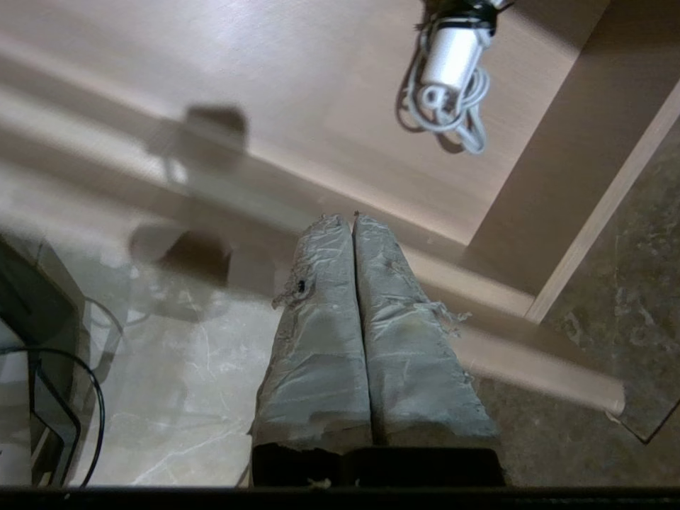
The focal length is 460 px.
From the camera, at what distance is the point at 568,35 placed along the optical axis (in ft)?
1.39

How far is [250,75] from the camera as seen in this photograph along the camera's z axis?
0.38m

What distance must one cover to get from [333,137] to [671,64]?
0.863 feet

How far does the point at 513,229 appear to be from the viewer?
0.44 metres

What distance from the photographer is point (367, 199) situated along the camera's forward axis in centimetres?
44.3

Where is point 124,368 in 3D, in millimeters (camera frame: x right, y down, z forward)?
(-349, 184, 719)

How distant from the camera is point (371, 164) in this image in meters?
0.43

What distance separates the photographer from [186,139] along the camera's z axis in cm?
38.0

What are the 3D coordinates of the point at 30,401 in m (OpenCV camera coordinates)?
(-0.338, 0.161, 0.477)

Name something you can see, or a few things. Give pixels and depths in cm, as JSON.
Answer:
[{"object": "hair dryer", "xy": [448, 57], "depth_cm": 37.7}, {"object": "open drawer", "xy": [574, 180], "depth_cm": 39.9}]

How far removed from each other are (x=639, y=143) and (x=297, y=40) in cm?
27.9

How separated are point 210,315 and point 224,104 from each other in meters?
0.42

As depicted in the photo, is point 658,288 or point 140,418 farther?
point 140,418

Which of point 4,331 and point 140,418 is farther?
point 140,418

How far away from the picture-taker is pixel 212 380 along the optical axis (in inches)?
30.12

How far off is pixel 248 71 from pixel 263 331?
1.547 ft

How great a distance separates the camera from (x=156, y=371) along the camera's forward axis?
734 millimetres
